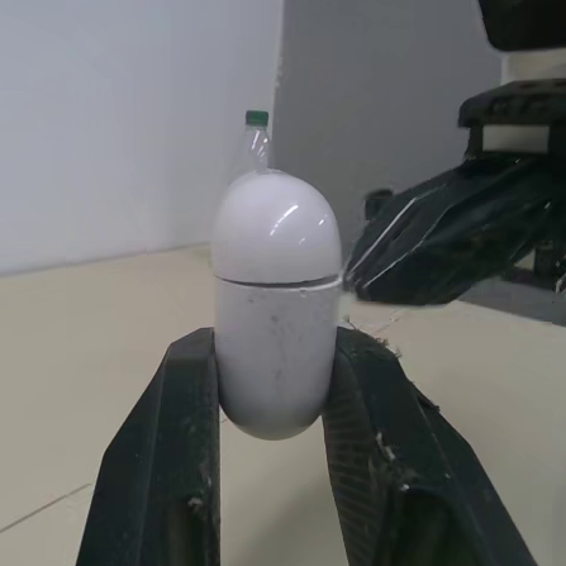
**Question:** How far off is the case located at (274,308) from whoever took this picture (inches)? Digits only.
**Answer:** 3

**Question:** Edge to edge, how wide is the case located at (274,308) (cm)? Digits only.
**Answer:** 2

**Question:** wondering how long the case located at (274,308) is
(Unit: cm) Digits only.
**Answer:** 4

